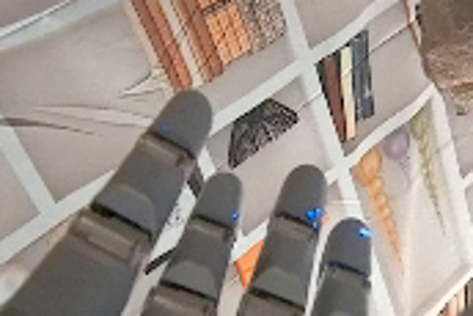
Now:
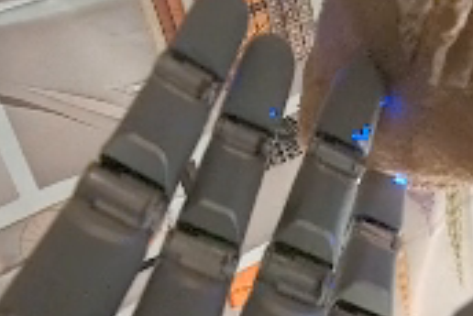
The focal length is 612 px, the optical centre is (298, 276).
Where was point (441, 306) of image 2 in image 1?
[429, 253]
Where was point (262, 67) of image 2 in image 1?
moved
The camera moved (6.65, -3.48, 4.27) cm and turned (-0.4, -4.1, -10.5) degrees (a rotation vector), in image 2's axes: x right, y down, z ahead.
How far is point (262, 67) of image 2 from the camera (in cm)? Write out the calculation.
In image 1: it moved, so can't triangulate
Depth ≈ 13.8 cm
